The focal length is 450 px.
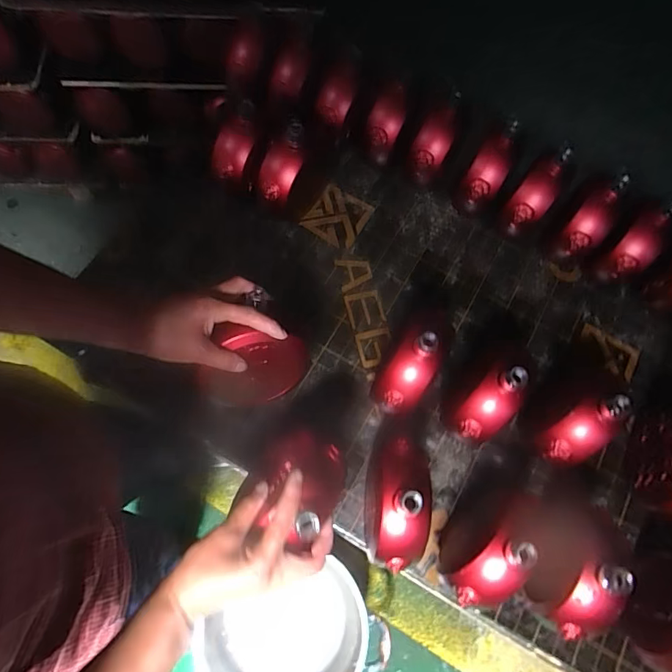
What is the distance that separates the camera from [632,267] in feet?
2.044

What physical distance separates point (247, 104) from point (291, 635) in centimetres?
108.0

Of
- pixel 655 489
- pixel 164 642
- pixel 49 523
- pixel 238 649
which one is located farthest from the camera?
pixel 238 649

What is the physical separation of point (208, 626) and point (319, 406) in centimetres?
70.2

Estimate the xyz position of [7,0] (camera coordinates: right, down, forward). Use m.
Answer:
(-0.582, -0.594, 0.805)

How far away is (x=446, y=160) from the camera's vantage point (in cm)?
69.5

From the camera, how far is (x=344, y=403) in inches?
25.38

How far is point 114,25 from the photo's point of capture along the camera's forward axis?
2.832ft

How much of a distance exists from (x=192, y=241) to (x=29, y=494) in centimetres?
47.5

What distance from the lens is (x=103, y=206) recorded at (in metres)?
1.342

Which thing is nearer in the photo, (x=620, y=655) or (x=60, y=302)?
(x=60, y=302)

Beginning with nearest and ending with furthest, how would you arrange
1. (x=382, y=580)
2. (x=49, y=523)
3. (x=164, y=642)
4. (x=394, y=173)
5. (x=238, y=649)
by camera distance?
(x=164, y=642) < (x=49, y=523) < (x=394, y=173) < (x=238, y=649) < (x=382, y=580)

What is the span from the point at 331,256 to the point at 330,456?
1.176ft

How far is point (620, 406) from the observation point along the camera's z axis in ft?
1.659

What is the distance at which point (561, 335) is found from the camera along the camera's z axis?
689mm

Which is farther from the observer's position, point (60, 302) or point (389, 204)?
point (389, 204)

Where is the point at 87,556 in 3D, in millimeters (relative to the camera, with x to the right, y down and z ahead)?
(-237, 210, 433)

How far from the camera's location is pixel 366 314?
2.242 feet

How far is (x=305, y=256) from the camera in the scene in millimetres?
713

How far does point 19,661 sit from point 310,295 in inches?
19.90

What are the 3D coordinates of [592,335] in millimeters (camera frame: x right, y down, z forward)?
(391, -1, 692)

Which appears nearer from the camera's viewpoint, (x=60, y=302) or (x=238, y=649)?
(x=60, y=302)

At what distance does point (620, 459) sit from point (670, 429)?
0.086 metres
